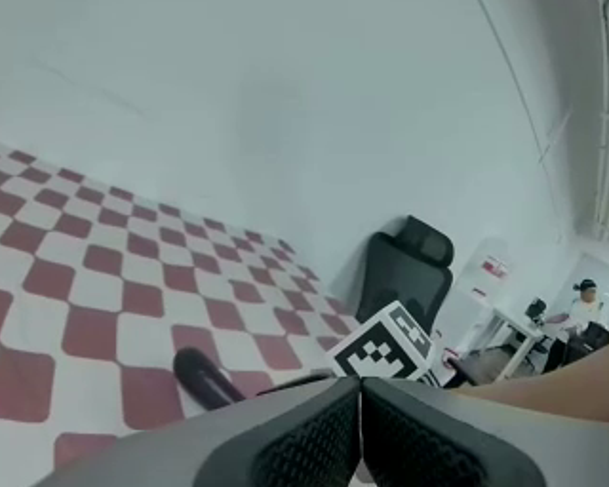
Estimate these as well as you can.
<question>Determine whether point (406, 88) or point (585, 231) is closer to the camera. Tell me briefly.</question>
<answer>Going with point (406, 88).</answer>
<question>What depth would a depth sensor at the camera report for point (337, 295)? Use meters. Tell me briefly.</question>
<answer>Estimated at 1.4 m.</answer>
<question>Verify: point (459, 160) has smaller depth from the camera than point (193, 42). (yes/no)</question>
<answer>No</answer>
